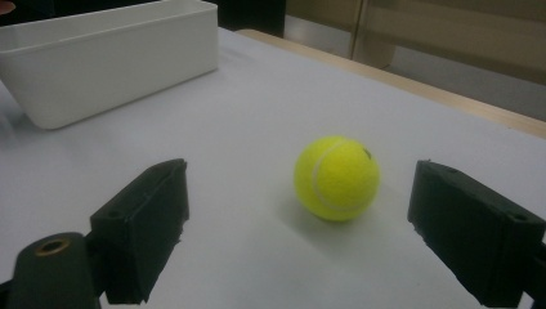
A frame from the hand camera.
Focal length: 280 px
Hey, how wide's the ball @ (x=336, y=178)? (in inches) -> Around 2.5 inches
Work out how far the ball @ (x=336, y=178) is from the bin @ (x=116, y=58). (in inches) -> Around 11.9 inches
